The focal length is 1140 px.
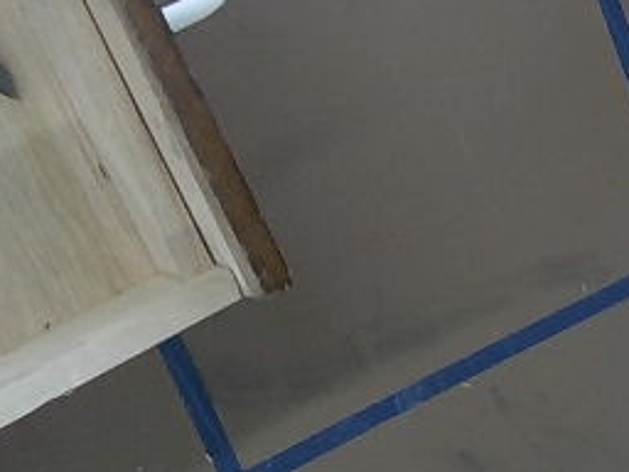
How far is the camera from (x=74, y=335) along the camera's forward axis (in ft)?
1.045

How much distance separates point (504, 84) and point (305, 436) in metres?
0.174

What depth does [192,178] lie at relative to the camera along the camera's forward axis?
0.305m

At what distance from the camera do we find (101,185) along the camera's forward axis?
349 mm

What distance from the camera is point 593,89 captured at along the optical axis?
50.3 centimetres

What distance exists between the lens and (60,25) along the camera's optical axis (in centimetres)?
32.2

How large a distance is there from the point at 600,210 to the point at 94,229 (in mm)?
253

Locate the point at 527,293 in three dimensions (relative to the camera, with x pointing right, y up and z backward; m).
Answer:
(0.095, -0.026, -0.504)

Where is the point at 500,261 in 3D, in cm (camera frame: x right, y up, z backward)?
(8.2, -1.1, -50.0)

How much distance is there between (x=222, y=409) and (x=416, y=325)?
9.0cm

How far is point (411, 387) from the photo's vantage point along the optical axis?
0.496 meters

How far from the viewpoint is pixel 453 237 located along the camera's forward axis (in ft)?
1.623

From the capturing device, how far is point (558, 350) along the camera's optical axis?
0.510m

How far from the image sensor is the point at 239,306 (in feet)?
1.566

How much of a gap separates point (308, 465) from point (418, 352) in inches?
2.65

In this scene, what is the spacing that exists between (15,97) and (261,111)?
14.7 centimetres

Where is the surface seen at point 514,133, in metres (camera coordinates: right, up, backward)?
(0.088, 0.045, -0.497)

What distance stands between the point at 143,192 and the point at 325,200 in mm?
155
